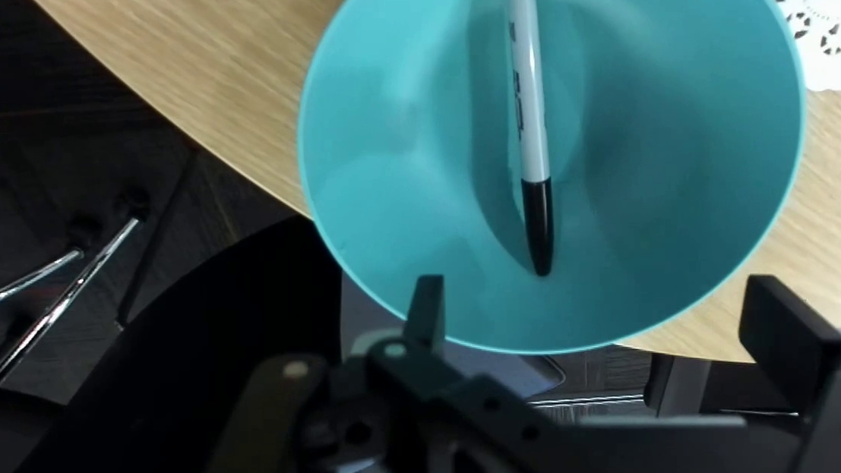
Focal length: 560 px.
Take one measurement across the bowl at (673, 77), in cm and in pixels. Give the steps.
Physical size ≈ 15.7 cm
Edges: (299, 155), (800, 155)
Size in pixels = 800 - 299 = 501 px
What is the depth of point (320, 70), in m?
0.16
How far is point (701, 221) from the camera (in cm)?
20.7
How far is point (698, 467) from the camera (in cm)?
8.6
